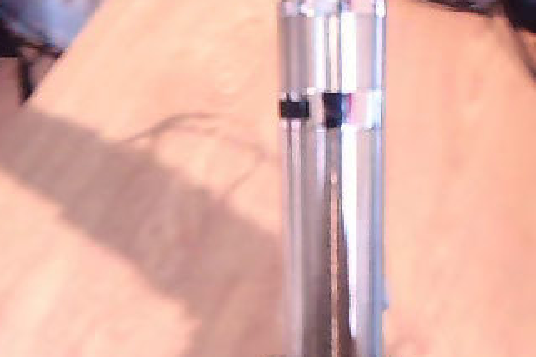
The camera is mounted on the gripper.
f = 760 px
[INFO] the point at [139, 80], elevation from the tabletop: 0 millimetres
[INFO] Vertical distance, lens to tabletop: 392 millimetres
